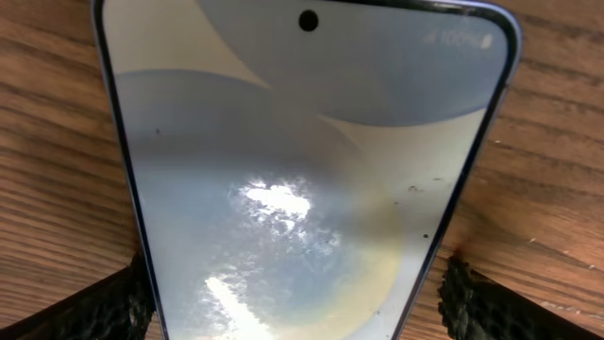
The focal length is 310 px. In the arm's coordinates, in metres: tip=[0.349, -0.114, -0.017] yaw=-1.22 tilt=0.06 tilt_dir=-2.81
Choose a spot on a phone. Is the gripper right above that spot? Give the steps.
Phone: at (305, 108)
Going straight down, the gripper lands at: (299, 279)
Offset right in the picture: about 0.000 m
Offset up in the picture: about 0.056 m
Picture right, in the arm's axes = (cos(yaw), sin(yaw)) = (cos(-1.22), sin(-1.22)) = (0.344, -0.939)
Picture up, in the arm's axes = (-sin(yaw), cos(yaw)) = (0.939, 0.344)
Move = offset right * picture right + offset up * picture up = 0.000 * (0.344, -0.939) + 0.056 * (0.939, 0.344) = (0.053, 0.019) m
Target = tip + move = (0.349, -0.114) + (0.053, 0.019) = (0.402, -0.095) m
Distance to move = sqrt(0.053^2 + 0.019^2) = 0.056 m
Lined up (within 0.02 m)? 0.056 >= 0.02, so no
